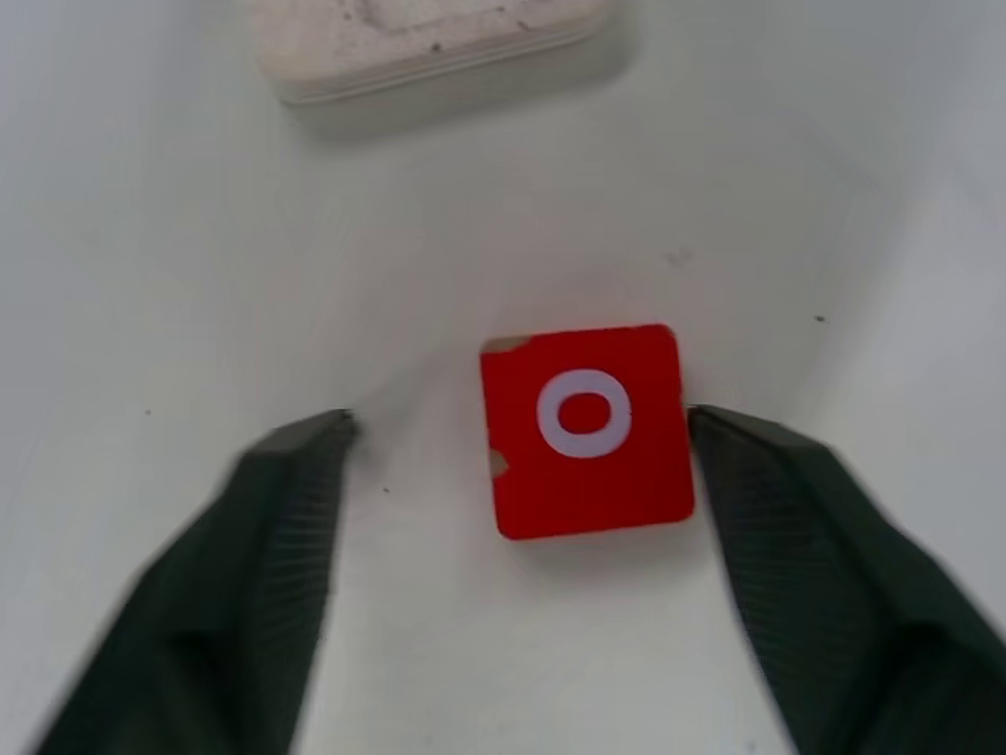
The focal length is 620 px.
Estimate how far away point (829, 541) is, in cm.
6.5
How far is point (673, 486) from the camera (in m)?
0.10
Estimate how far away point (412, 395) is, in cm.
10.7
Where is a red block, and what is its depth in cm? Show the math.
Location: (585, 412)
Endpoints: (576, 332), (597, 529)
Apparent size = √((597 − 576)² + (529 − 332)²) = 198 px
True size ≈ 3.1 cm
Distance = focal length × true size ÷ apparent size = 620 × 3.1 ÷ 198 = 9.7 cm
